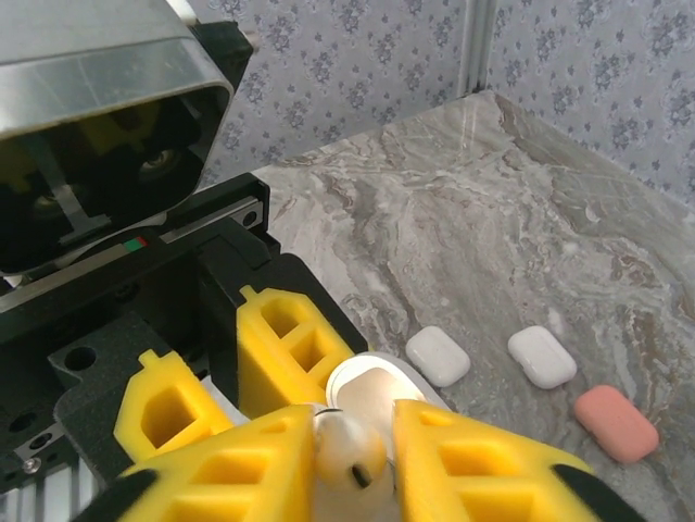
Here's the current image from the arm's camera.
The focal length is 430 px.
What distance separates the open case at (373, 392) from the camera, in centimetres?

9.9 cm

From the camera's point of view, is the white earbud at (345, 444) more than 10 cm away? Yes or no?

no

Which is the more distant of point (97, 396) and point (158, 302)?

point (158, 302)

